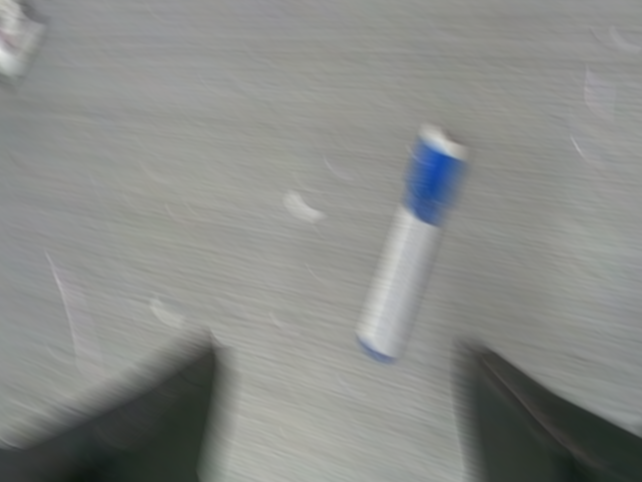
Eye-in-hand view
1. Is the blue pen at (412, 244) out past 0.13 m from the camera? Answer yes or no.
Yes
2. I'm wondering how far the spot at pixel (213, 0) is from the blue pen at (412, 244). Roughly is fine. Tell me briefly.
Straight line: 0.20 m.
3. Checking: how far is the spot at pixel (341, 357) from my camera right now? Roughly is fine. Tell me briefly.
0.31 m.
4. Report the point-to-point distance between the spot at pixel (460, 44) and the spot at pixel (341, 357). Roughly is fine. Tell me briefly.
Around 0.17 m, point to point.
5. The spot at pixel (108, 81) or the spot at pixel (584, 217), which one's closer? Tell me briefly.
Should be the spot at pixel (584, 217).
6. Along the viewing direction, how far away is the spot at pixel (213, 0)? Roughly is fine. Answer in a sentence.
It's roughly 0.37 m from the lens.
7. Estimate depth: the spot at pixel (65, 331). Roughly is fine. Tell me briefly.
0.39 m, roughly.
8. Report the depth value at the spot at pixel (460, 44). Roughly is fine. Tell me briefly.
Looks like 0.30 m.
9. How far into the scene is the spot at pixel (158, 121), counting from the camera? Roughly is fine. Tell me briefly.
Looks like 0.38 m.
